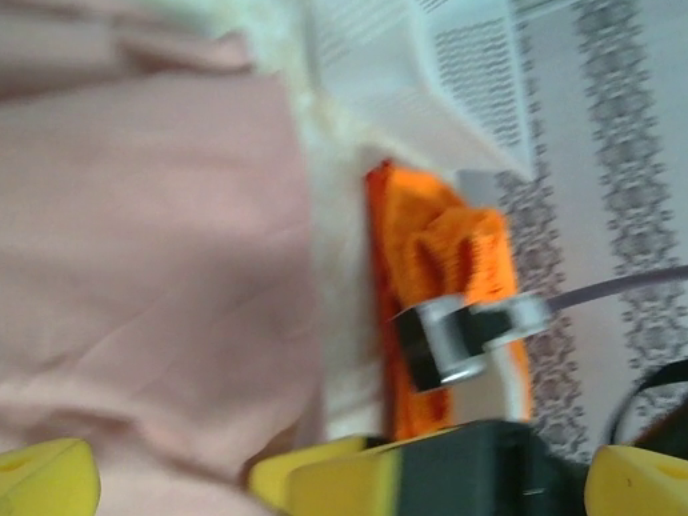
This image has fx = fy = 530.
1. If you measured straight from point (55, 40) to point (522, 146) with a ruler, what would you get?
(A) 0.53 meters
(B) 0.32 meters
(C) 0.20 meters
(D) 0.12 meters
(A) 0.53 meters
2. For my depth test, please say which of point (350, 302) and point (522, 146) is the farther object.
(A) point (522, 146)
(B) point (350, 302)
(A) point (522, 146)
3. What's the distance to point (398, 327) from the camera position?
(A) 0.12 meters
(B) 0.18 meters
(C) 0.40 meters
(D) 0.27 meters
(D) 0.27 meters
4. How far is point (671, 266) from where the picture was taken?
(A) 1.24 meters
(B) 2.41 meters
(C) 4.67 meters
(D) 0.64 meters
(D) 0.64 meters
